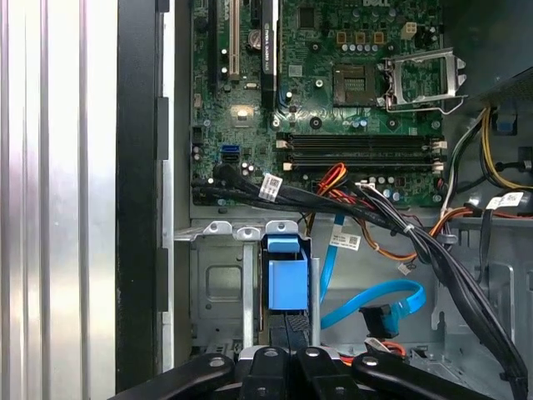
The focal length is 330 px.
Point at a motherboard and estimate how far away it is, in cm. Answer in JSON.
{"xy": [291, 83], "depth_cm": 32.3}
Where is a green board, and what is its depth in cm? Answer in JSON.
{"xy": [322, 24], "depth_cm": 32.1}
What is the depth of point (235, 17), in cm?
31.4
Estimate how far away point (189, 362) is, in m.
0.104
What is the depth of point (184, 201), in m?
0.286
